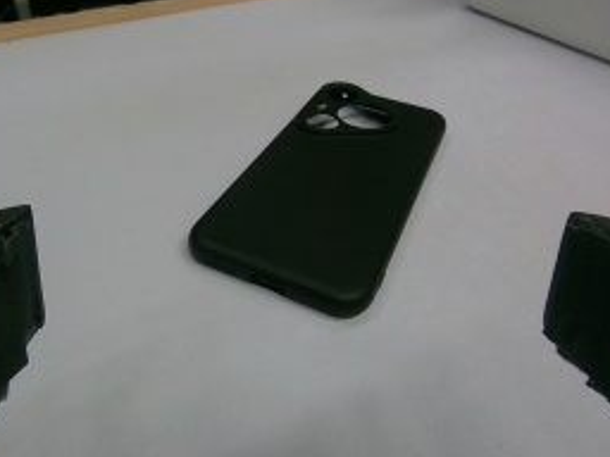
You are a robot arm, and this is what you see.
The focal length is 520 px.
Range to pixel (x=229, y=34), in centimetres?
38.6 cm

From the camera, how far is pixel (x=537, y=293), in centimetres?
21.4 cm

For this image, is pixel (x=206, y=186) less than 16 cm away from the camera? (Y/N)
N

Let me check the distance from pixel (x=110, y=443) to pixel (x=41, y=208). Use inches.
4.7 in

